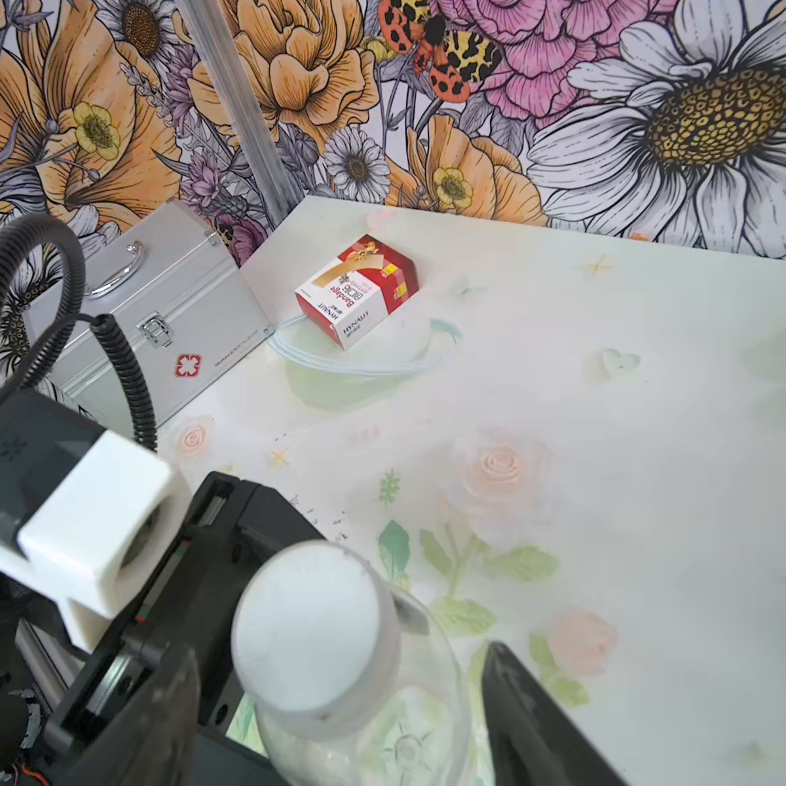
hand move to the white cap at [310, 625]: left 7 mm, up 0 mm and forward 8 mm
